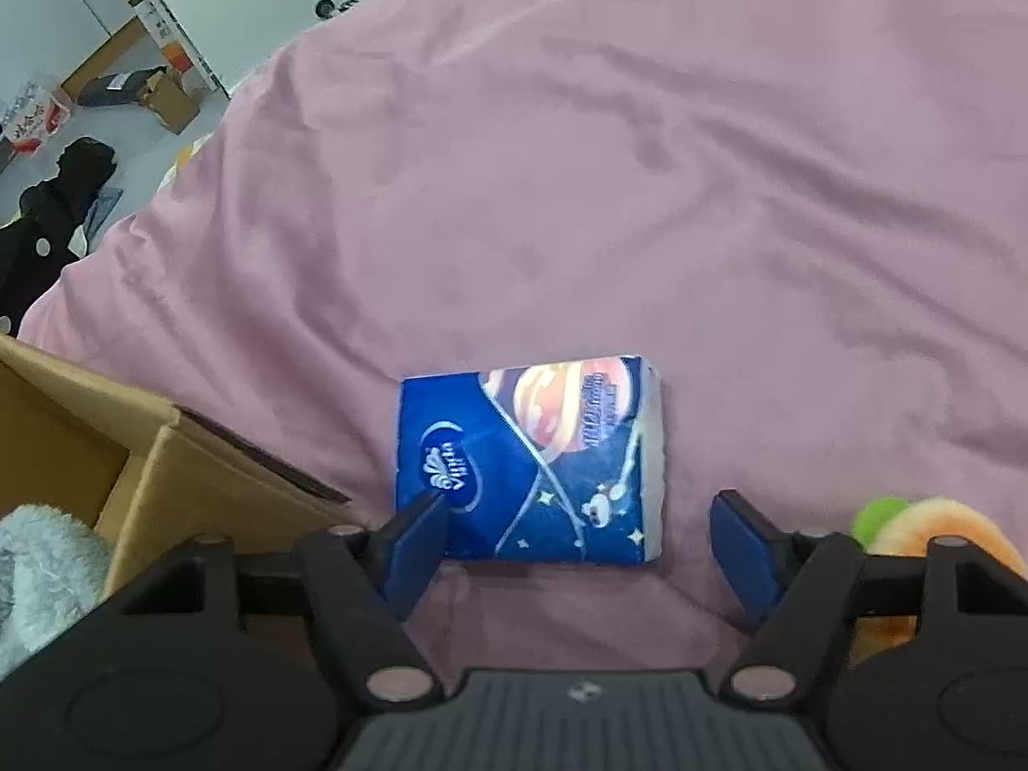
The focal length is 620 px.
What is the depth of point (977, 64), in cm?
19.7
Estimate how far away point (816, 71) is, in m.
0.212
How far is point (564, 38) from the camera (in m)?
0.251
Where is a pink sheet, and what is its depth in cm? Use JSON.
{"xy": [910, 224], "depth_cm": 17.7}
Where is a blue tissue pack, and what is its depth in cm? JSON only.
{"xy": [544, 461], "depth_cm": 14.9}
